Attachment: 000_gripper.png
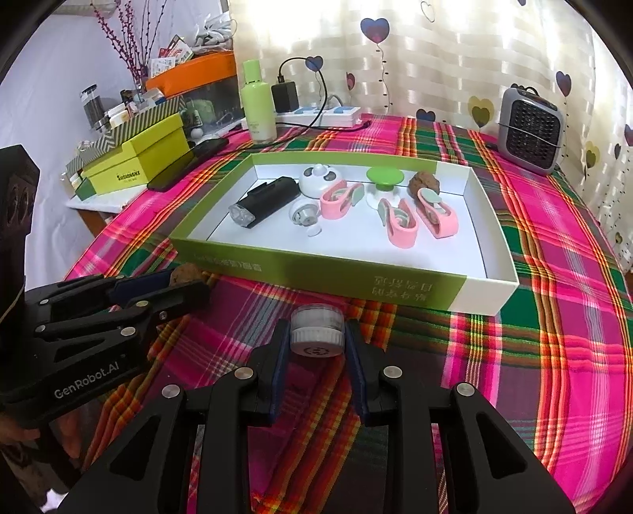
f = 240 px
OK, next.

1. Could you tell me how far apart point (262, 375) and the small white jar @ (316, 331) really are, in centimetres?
About 3.6 centimeters
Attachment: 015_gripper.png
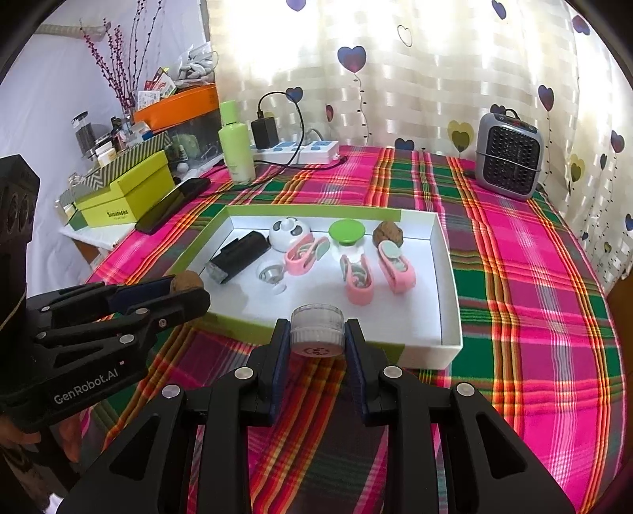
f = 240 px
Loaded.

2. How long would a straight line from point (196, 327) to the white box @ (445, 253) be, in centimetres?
About 22.3 centimeters
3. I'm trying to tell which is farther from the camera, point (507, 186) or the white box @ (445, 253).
Point (507, 186)
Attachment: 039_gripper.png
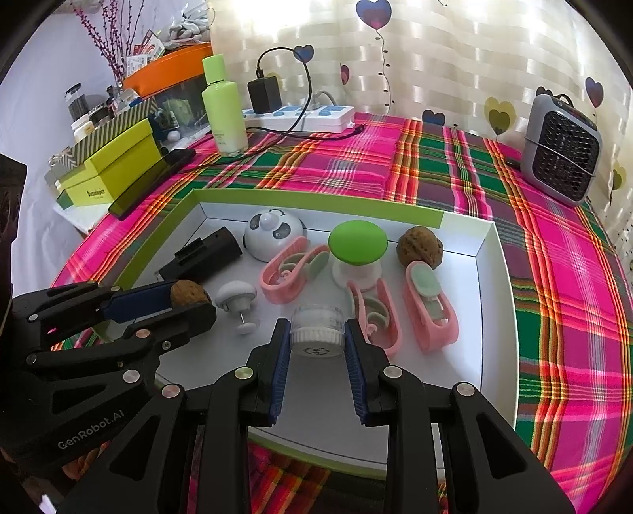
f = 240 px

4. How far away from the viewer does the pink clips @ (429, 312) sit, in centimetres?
About 11.3 centimeters
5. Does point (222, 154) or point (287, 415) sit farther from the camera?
Point (222, 154)
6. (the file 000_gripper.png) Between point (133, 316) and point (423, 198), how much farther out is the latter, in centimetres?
About 9.7 centimeters
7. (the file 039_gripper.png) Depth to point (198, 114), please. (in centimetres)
About 43.8 centimeters
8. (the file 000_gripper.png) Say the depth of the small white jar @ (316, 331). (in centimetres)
About 10.6 centimeters
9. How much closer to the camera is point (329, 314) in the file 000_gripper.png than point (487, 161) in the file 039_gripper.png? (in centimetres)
13.6 centimeters
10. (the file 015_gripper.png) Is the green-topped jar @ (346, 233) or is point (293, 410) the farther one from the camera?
The green-topped jar @ (346, 233)
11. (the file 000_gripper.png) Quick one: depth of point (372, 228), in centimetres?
About 19.4 centimeters
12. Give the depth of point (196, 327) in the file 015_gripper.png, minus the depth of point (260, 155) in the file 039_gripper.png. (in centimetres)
-9.4 centimeters
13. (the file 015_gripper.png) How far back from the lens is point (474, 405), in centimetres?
About 5.4 centimeters
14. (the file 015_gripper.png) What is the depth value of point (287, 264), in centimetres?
About 21.8 centimeters
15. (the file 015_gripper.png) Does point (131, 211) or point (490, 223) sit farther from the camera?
Point (131, 211)
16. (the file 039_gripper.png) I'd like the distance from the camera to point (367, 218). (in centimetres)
About 15.9 centimeters
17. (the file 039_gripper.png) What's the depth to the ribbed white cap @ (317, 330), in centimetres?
About 10.7 centimeters
